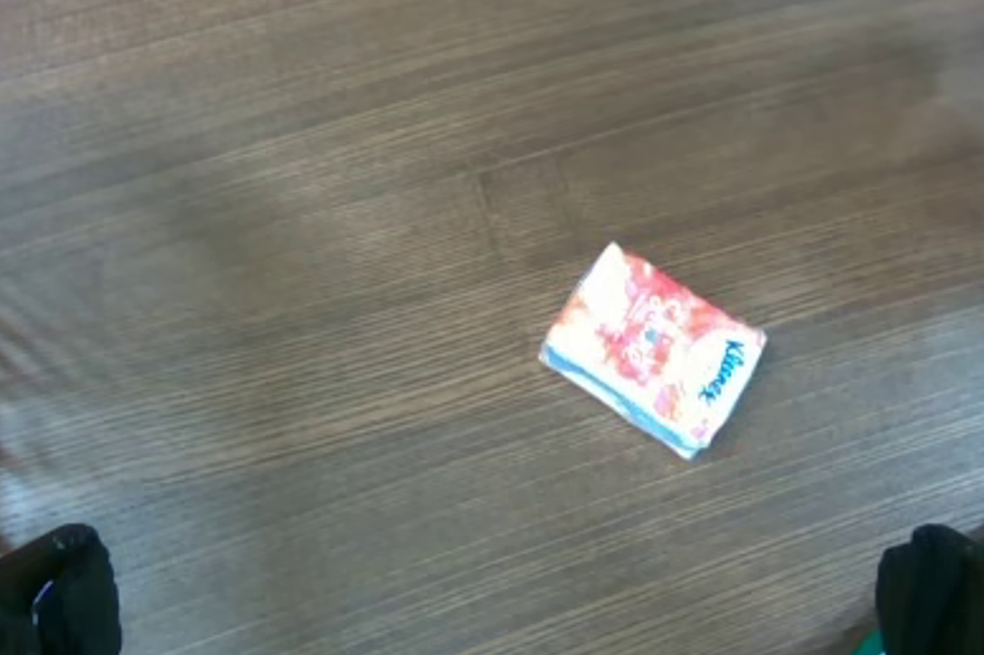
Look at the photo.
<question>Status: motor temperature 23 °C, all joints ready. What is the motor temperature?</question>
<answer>The motor temperature is 23 °C.</answer>
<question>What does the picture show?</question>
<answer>A small Kleenex packet with a red, pink and white design lies on a brown wood-grain surface, with dark gripper fingers at the lower corners.</answer>
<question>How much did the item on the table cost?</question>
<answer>I can't tell its price from the photo.</answer>
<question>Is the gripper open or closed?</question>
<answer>It's open.</answer>
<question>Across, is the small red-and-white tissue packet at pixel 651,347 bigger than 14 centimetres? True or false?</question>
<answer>False</answer>
